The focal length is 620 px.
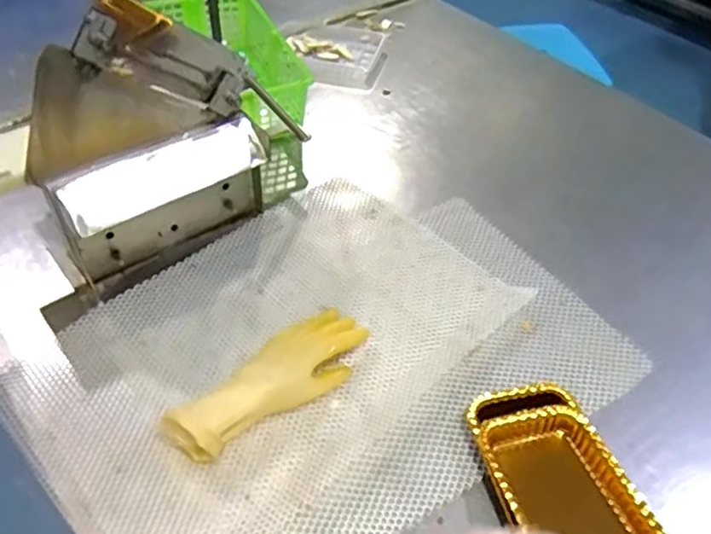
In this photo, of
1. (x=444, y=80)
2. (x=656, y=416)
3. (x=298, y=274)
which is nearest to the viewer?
(x=656, y=416)

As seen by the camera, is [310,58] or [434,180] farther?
[310,58]

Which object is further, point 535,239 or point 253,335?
point 535,239

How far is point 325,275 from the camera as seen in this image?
0.783 m

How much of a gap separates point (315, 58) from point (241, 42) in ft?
0.480

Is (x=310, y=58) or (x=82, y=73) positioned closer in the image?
(x=82, y=73)

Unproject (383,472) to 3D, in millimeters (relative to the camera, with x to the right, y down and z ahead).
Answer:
(28, 205, 617)

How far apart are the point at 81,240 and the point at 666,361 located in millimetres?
703

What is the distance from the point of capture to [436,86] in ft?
3.662

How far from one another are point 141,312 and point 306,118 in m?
0.440

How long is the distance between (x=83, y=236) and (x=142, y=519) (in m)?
0.313

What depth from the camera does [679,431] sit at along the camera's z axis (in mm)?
671

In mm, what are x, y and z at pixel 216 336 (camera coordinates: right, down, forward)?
(-162, 81, 716)

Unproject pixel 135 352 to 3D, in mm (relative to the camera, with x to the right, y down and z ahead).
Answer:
(-247, 96, 693)

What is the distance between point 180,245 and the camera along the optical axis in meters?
0.812

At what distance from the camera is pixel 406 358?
2.318ft

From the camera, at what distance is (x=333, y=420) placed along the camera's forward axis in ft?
2.128

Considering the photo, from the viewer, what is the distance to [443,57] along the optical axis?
1.191 meters

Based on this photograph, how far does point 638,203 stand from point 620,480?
452 millimetres

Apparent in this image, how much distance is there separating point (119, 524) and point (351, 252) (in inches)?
16.12

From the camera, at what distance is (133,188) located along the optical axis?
710mm

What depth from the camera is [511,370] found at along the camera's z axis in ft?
2.308

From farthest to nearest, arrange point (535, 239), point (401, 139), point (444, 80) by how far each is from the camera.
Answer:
point (444, 80) → point (401, 139) → point (535, 239)
